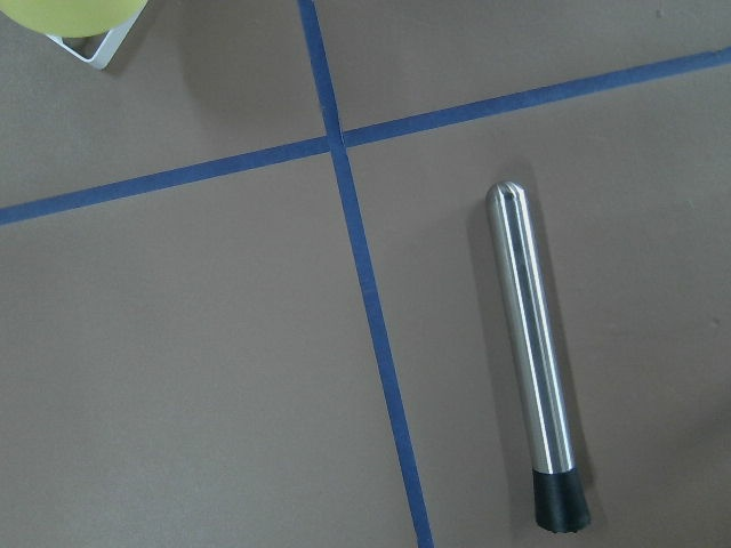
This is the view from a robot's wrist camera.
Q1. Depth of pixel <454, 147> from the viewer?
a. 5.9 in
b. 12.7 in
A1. b

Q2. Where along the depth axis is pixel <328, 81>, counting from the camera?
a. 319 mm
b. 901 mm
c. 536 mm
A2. a

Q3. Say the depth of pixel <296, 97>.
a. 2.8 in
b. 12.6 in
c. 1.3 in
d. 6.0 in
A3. b

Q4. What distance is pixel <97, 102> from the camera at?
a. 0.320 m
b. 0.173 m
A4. a

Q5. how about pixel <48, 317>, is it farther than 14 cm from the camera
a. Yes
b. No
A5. a

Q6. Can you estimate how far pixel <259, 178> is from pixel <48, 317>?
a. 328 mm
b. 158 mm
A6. b

